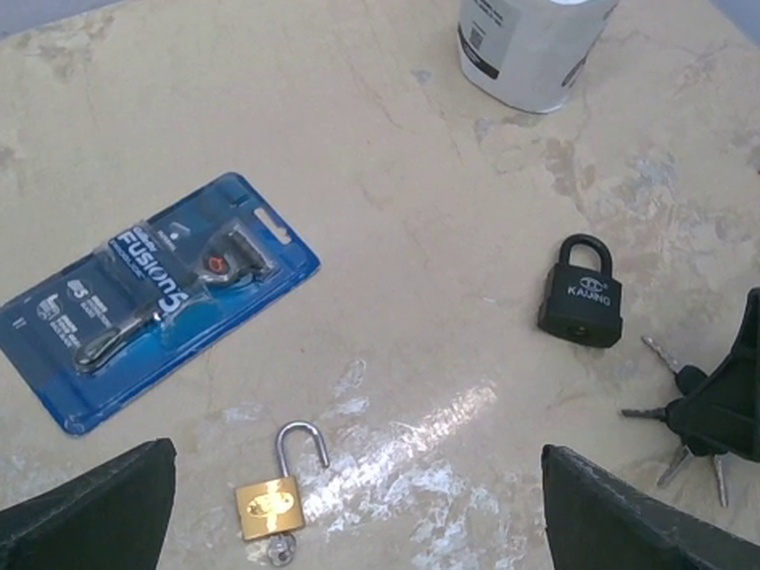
> If objects are stored in an array ordered by image column, with index 0 at the left, which gets the last index: the black padlock at column 582, row 314 or the brass padlock at column 268, row 504?
The black padlock
> If some code reports x(the brass padlock at column 268, row 504) > x(the black padlock at column 582, row 314) for this photo, which way across the image, right or left, does its x-axis run?
Left
> In pixel coordinates with the origin at the top-left and y increasing downward, which has the smaller y value: the black padlock at column 582, row 314 or the brass padlock at column 268, row 504?
The black padlock
